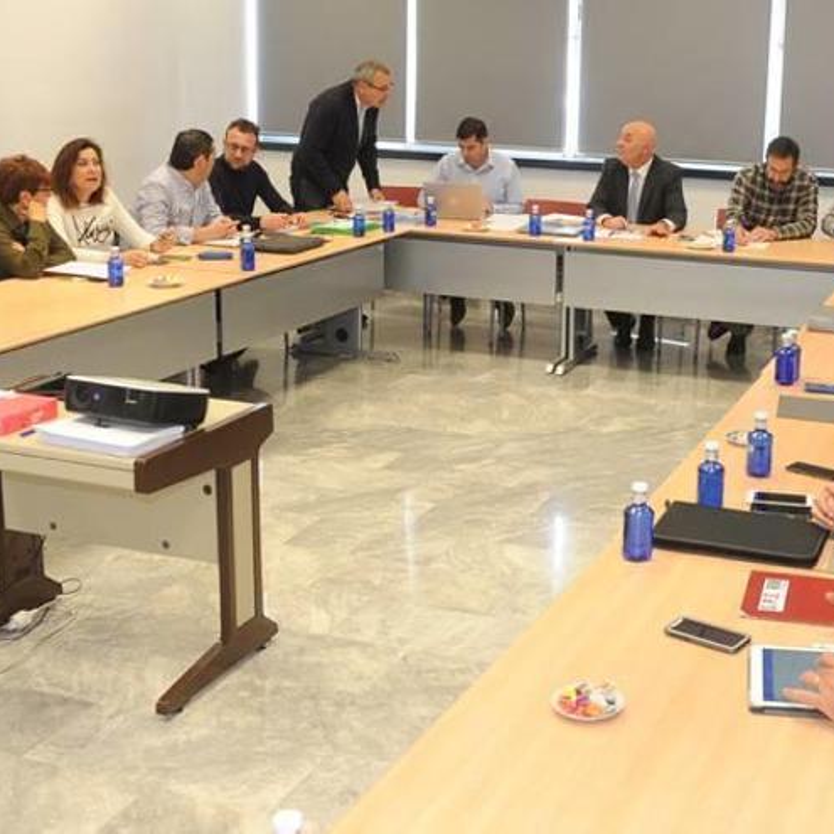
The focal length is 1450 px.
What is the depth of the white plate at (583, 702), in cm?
230.9
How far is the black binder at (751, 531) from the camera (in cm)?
305.7
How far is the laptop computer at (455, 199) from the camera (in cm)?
813.3
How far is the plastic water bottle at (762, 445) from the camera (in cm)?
352.9
